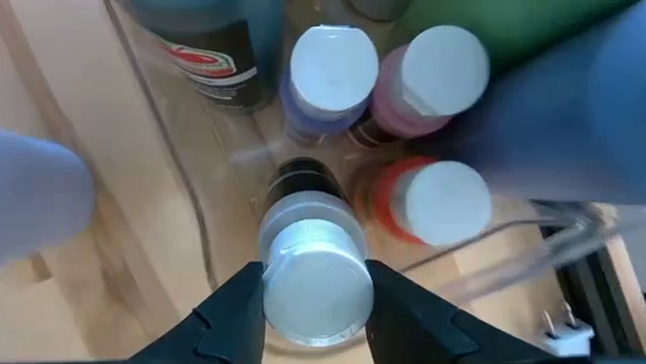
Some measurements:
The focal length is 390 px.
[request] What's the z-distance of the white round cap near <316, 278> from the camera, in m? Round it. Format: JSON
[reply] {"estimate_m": 0.09}
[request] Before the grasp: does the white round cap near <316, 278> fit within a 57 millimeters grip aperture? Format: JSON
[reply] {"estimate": true}
